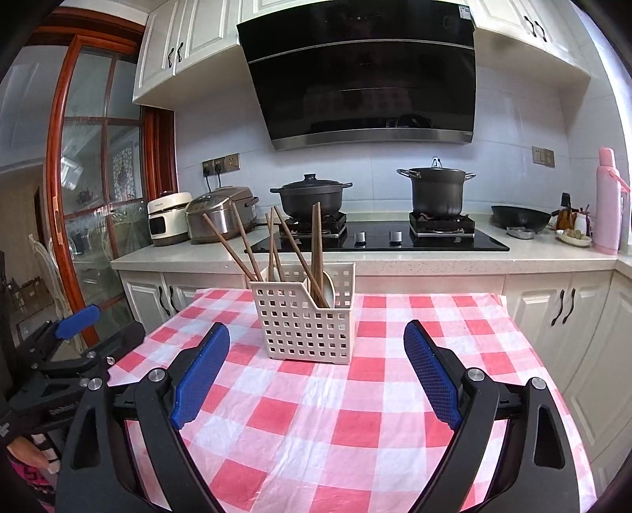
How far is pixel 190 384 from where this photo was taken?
0.242ft

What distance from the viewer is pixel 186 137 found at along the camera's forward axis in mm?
1203

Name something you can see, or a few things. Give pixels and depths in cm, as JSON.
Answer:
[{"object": "pale spoon", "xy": [326, 286], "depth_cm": 39.2}, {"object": "black hob", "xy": [379, 241], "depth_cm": 70.3}]

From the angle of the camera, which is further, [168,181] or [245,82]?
[168,181]

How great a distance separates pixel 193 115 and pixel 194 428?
1.546 meters

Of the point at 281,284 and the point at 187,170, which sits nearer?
the point at 281,284

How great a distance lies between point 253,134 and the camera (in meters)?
1.114

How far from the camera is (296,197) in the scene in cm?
79.5

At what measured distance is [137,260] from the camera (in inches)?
32.12

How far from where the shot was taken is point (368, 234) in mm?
791

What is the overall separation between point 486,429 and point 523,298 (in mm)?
720

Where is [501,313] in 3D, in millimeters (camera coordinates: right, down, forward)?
(407, 117, 420)

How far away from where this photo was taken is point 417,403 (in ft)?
0.871

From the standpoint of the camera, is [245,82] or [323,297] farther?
[245,82]

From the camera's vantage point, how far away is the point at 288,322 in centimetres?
35.6

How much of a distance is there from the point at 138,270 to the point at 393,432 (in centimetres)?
103.0

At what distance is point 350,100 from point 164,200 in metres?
0.930

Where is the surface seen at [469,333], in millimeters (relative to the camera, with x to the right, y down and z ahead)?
(289, 138, 386)
